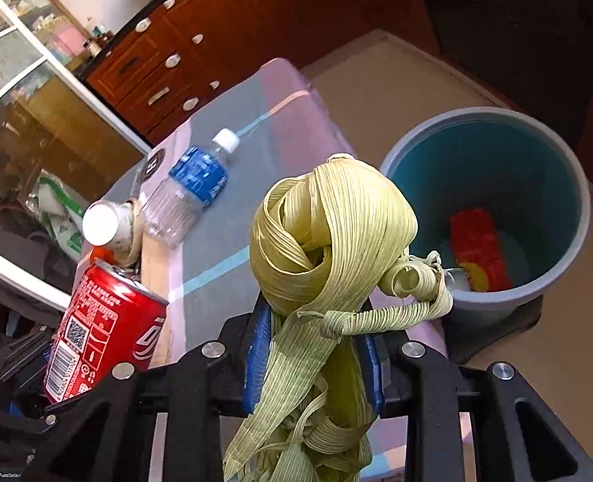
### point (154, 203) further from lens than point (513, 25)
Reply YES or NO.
NO

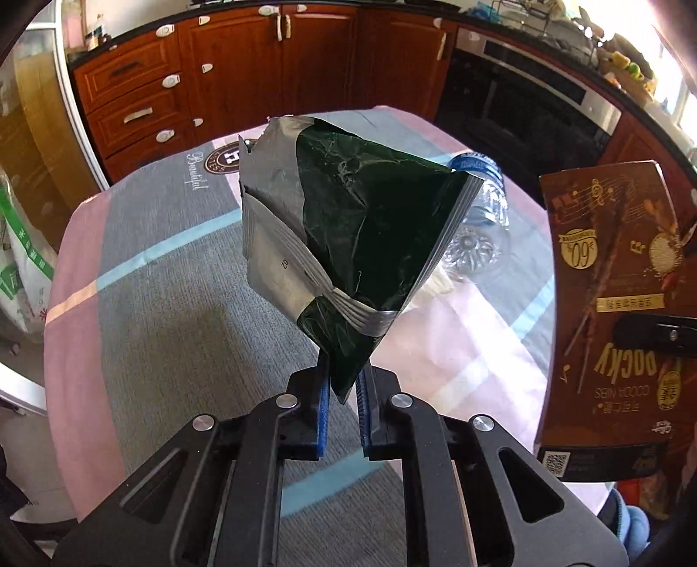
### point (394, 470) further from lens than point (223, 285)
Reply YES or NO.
NO

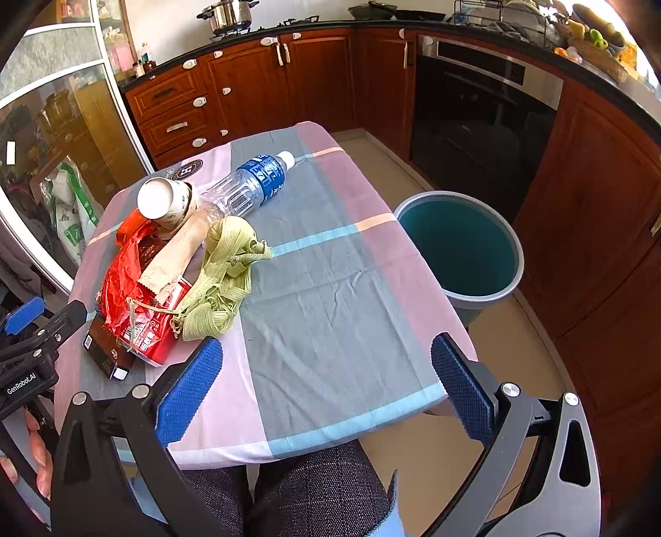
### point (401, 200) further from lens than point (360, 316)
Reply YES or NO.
YES

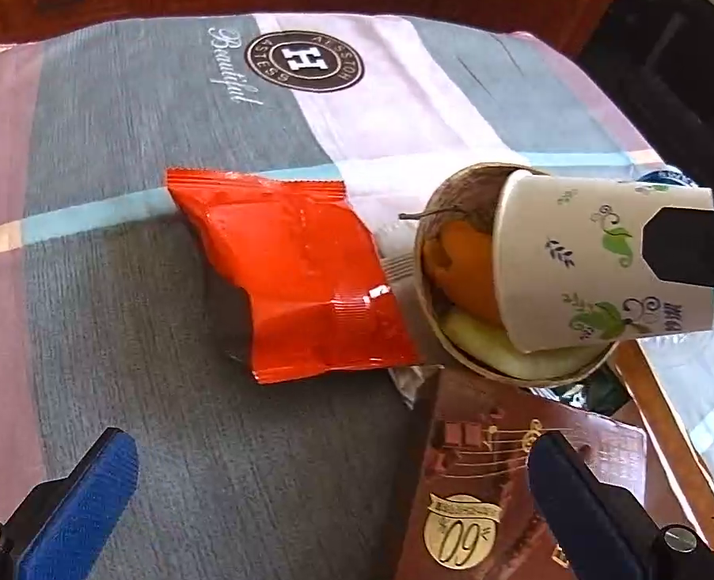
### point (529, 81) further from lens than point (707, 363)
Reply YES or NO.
YES

